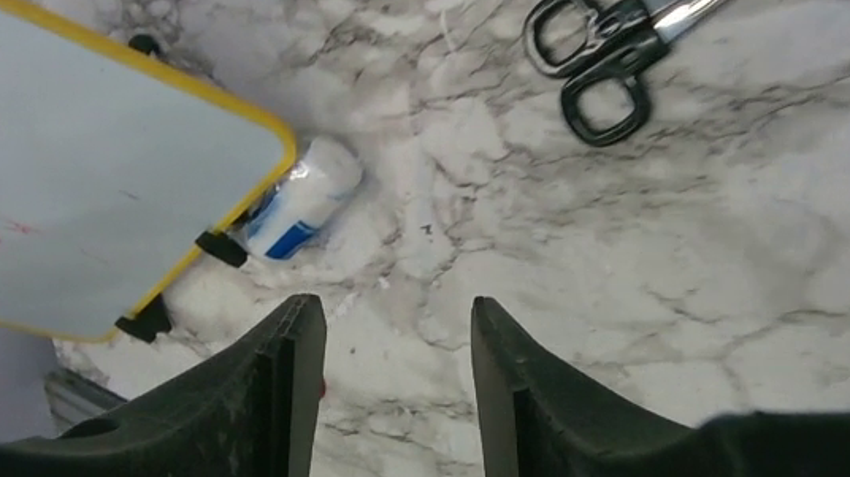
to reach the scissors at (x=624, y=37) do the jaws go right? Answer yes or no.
Yes.

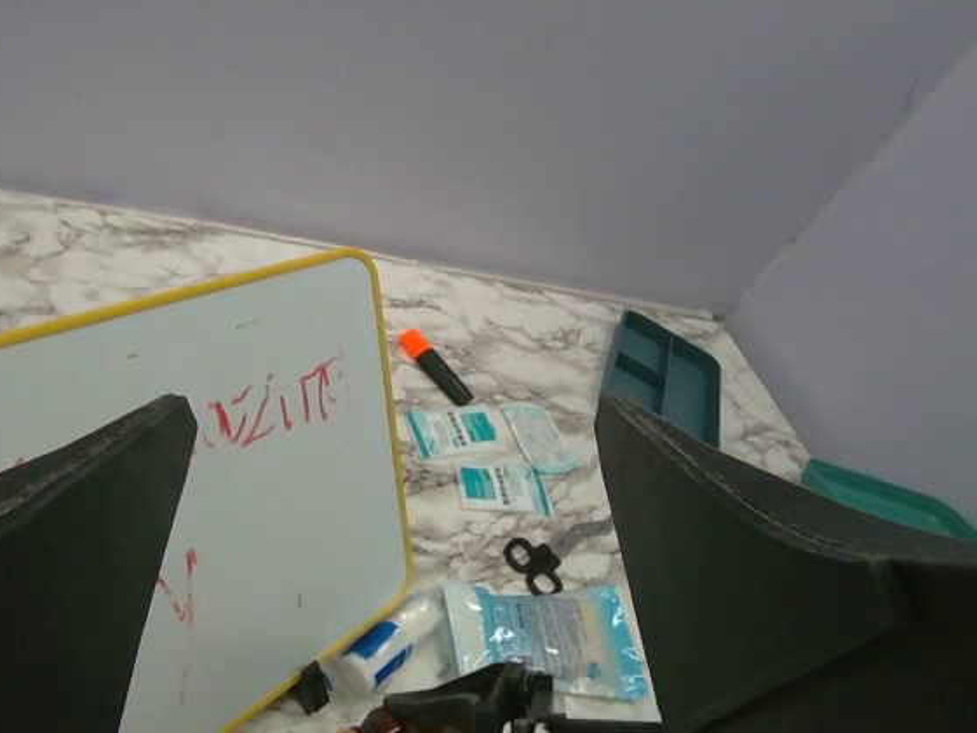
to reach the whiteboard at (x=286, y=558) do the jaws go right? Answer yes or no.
No.

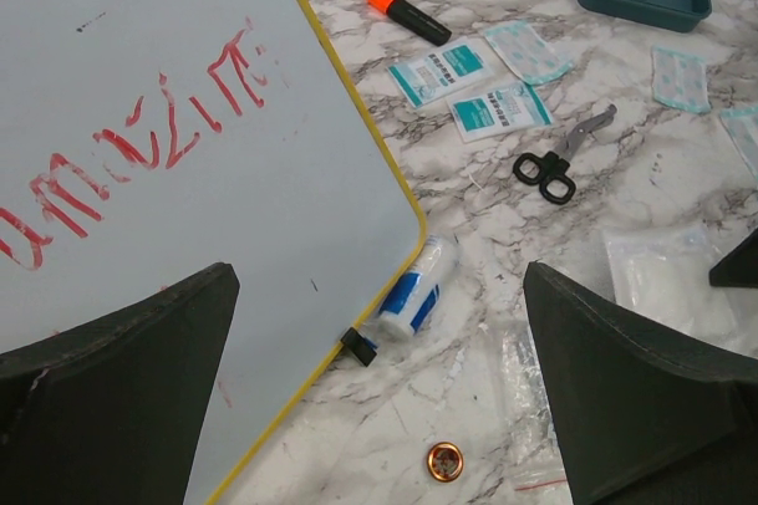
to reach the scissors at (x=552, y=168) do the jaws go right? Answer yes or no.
Yes.

